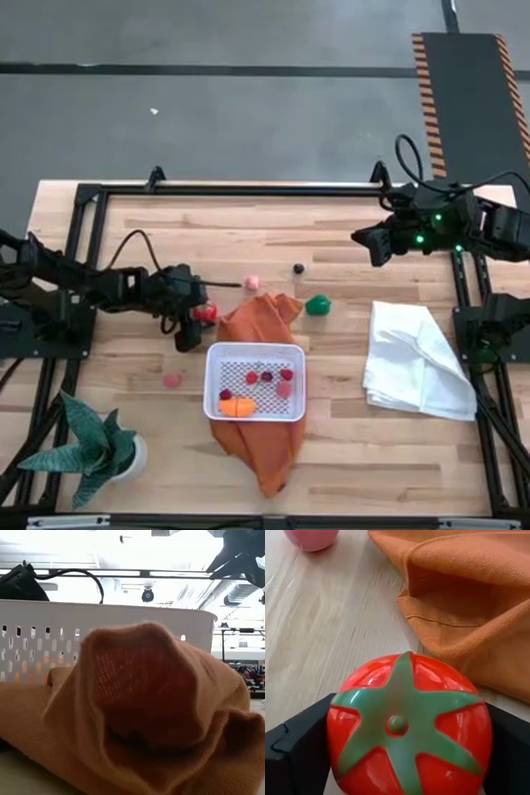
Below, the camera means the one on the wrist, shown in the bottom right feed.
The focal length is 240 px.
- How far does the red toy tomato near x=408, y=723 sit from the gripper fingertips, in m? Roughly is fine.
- about 0.04 m
